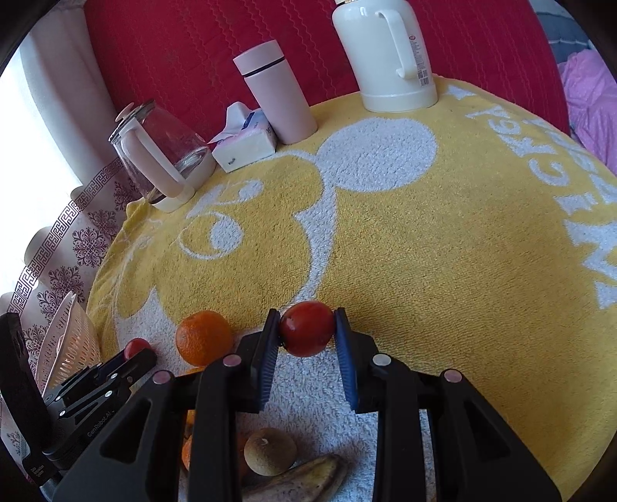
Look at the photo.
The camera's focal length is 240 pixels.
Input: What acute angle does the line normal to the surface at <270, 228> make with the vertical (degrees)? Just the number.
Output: 0
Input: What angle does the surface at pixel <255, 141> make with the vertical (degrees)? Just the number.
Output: 2
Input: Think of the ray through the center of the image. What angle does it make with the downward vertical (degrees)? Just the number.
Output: 44
